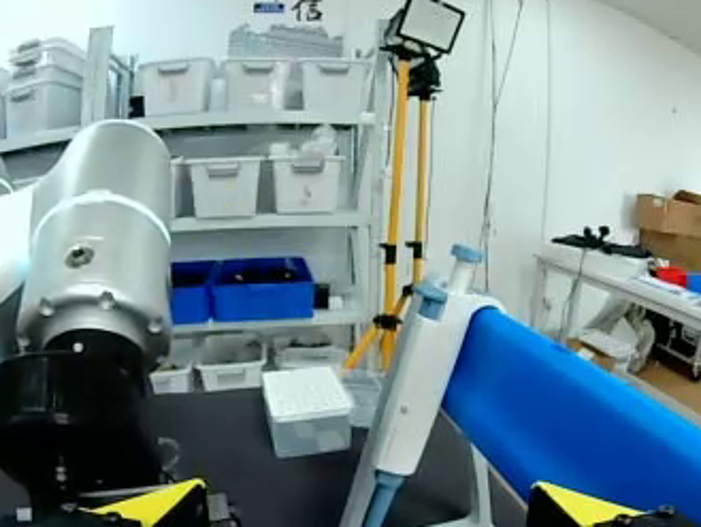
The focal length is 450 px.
Say the depth of point 618,86.
1. 2.66 m
2. 5.57 m
-> 1. 2.66 m
Is point 305,233 farther from the camera than point 111,378?
1. No
2. Yes
-> 2. Yes
Is point 646,186 set back farther from the camera than point 552,41?
1. Yes
2. No
-> 1. Yes
please estimate depth for point 480,11
1. 3.48 m
2. 2.35 m
-> 2. 2.35 m
Find the distance between point 646,186 and point 111,378.
1. 3.64 m
2. 6.41 m
3. 2.07 m
4. 1.17 m
-> 1. 3.64 m
